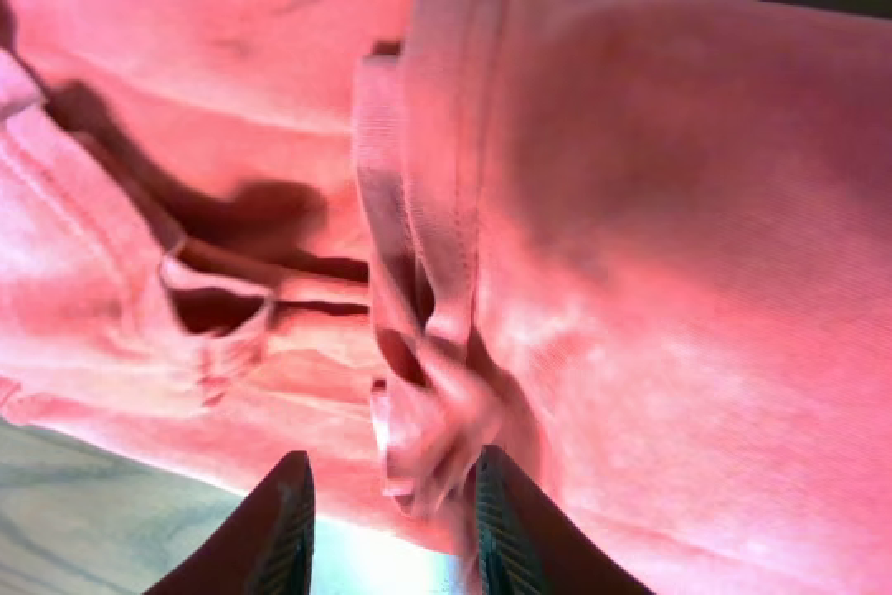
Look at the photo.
Query: distance left right from fingers to the cloth at column 640, row 174 in inches?
Result: right 2.2 in
Query: Along the direction of approach, how far does the cloth at column 640, row 174 lie ahead of the tips in inches?
Result: roughly 1.9 in
Query: Based on the wrist camera, what up or down move of the end effector aligns it with the cloth at column 640, row 174 in inches?
Result: up 1.8 in
